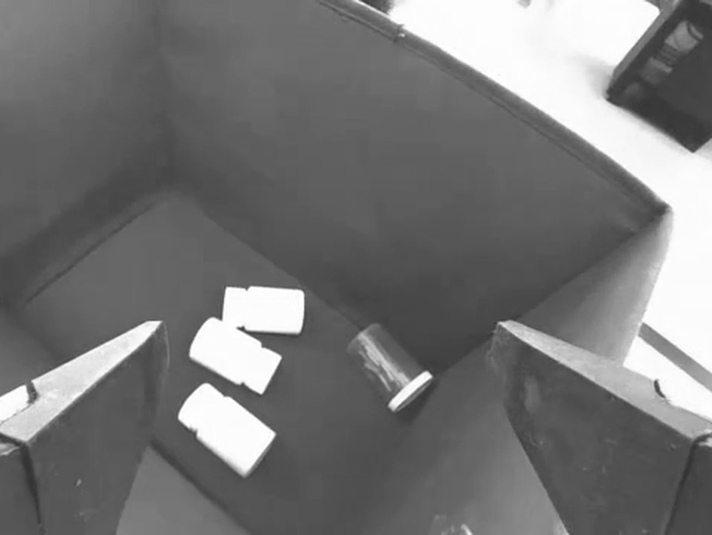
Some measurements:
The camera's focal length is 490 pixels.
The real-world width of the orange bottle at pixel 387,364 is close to 4.3 cm.
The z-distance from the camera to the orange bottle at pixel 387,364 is 41.5 cm.
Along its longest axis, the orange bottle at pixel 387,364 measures 7.4 cm.
